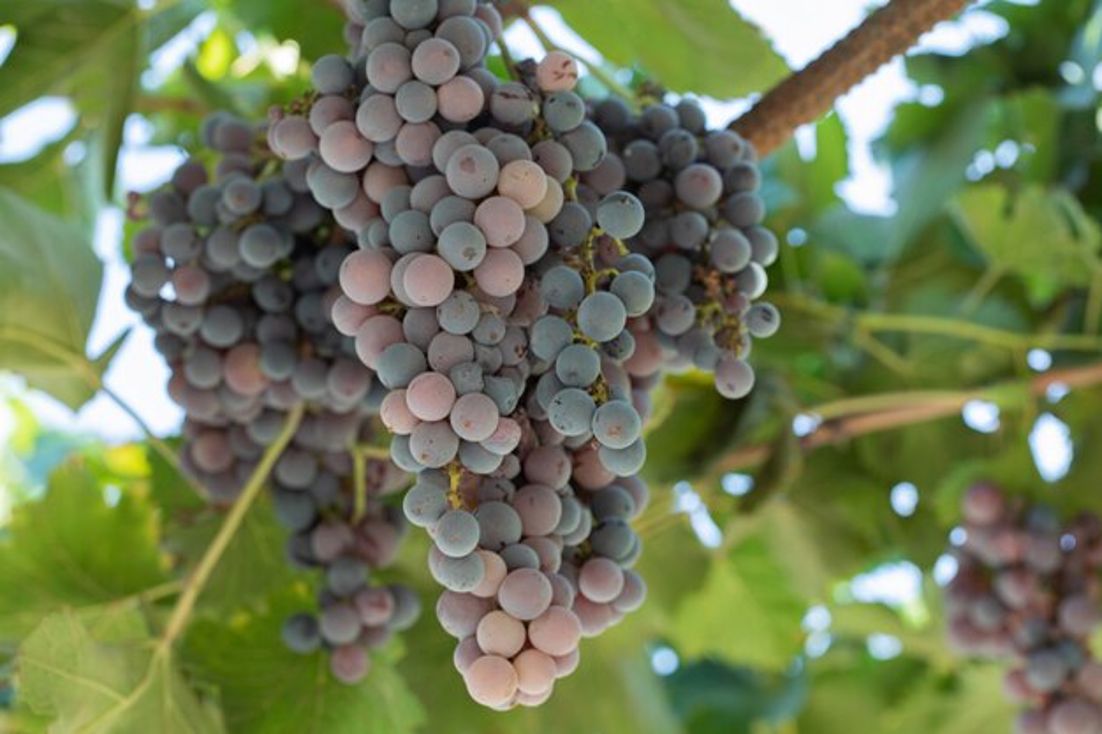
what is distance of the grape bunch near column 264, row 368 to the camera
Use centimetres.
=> 61.1
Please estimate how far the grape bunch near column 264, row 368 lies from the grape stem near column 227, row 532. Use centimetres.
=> 8.0
